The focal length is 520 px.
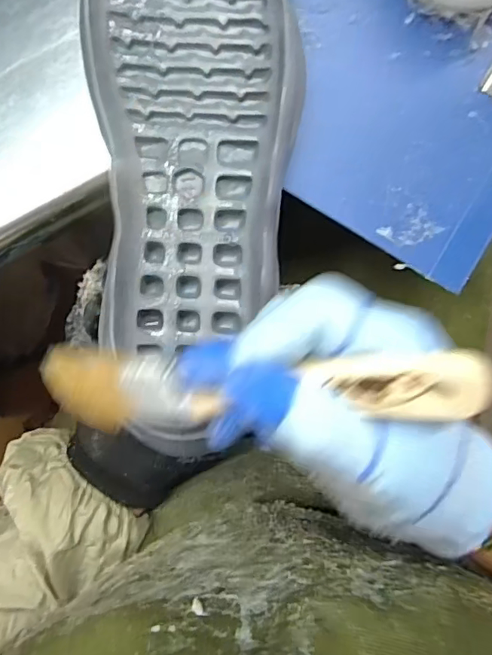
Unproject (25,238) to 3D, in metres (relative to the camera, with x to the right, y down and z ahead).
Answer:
(-0.137, -0.055, 0.328)

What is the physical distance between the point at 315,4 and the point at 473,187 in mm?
138

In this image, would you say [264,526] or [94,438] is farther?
[94,438]

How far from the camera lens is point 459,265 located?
32.9 cm

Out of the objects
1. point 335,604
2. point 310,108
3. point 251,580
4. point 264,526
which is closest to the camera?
point 335,604

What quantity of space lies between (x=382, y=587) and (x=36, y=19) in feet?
1.12

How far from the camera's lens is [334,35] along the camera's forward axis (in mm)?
305

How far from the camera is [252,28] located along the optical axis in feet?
0.96

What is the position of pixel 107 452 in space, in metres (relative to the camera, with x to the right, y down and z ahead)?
(-0.082, 0.074, 0.302)

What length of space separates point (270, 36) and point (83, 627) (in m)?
0.30

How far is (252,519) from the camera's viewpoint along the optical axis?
10.14 inches

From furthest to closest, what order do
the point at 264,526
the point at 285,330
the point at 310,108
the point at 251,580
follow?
the point at 310,108, the point at 264,526, the point at 251,580, the point at 285,330

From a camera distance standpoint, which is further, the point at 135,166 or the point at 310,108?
the point at 310,108

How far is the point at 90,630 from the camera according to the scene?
188mm

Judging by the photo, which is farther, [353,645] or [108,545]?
[108,545]

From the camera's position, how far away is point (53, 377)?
0.21 meters

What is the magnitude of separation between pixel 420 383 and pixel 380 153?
0.655ft

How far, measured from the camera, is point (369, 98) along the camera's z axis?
1.021 feet

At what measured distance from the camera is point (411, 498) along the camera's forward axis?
0.573 feet

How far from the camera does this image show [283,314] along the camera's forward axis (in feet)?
0.56

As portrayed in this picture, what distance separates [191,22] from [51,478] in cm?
26.7

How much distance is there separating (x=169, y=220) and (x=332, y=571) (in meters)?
0.19

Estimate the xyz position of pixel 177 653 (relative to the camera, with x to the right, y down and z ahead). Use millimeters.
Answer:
(-23, 112, 169)
